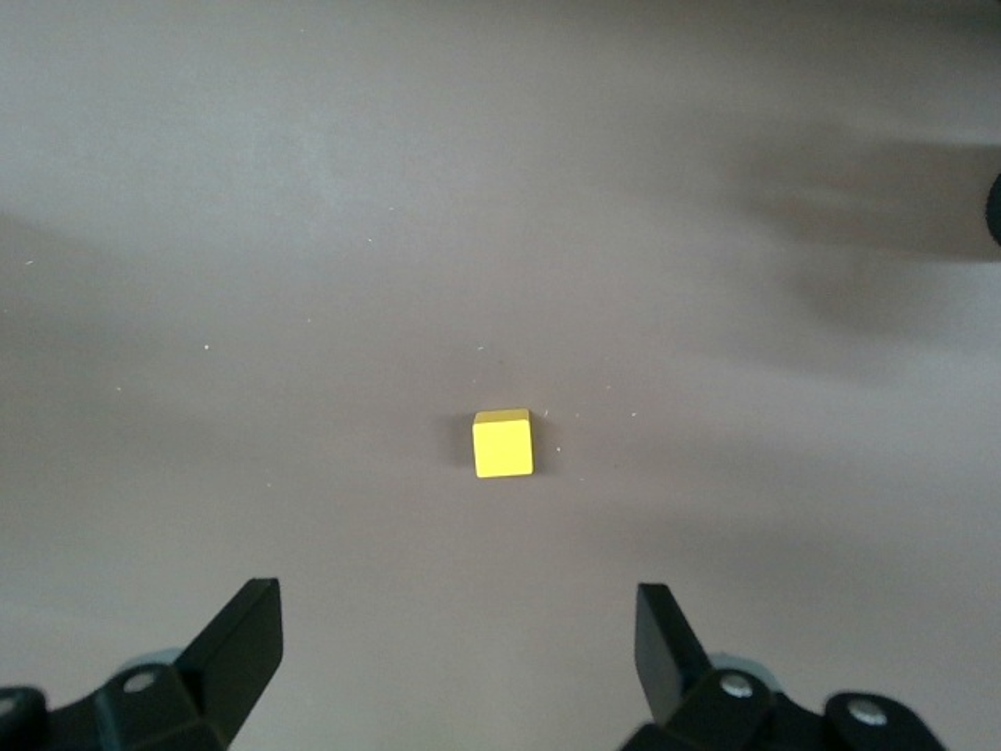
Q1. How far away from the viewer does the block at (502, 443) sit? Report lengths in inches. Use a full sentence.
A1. Measured from the camera, the block at (502, 443) is 20.7 inches away.

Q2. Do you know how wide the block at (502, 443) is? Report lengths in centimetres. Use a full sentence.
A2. To fit around the block at (502, 443), the fingers should spread 5.3 centimetres.

